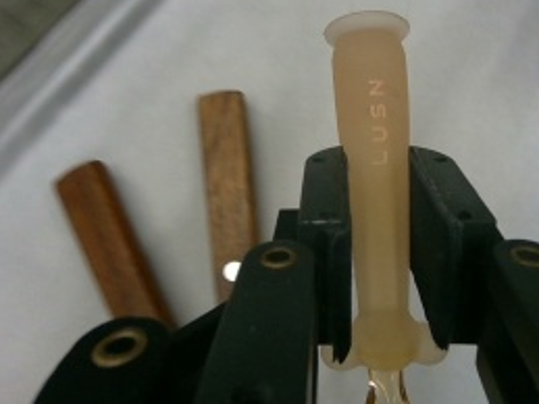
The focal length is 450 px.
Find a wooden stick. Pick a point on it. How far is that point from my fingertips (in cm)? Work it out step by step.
Where the fingertips would meet: at (377, 184), depth: about 11.4 cm
Wooden stick: at (90, 196), depth: about 13.8 cm
Forward = object depth - fingertip depth = 13.8 - 11.4 = 2.4 cm
Right of the fingertips: about -8.6 cm
Down from the fingertips: about 0.5 cm
Straight-line distance = sqrt(forward^2 + right^2 + down^2) = sqrt(2.4^2 + (-8.6)^2 + 0.5^2) = 8.9 cm
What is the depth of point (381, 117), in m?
0.085
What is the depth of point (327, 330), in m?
0.075
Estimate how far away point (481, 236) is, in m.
0.069
